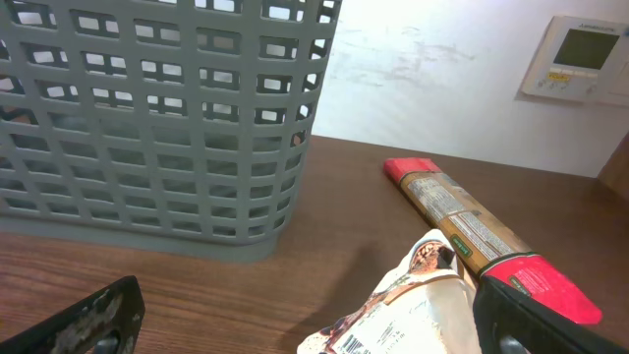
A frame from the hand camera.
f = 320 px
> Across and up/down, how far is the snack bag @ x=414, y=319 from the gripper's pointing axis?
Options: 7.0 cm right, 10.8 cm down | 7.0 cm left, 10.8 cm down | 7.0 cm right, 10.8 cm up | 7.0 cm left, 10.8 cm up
7.0 cm right, 10.8 cm down
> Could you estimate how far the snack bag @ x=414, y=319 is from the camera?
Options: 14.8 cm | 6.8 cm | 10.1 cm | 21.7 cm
21.7 cm
